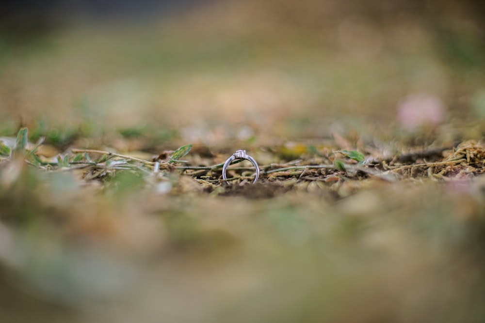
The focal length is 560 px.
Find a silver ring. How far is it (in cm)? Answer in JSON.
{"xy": [240, 157], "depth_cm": 32.2}
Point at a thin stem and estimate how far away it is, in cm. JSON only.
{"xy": [114, 154], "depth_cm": 32.0}
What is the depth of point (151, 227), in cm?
24.2
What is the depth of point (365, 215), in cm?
24.8
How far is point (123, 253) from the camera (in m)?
0.231
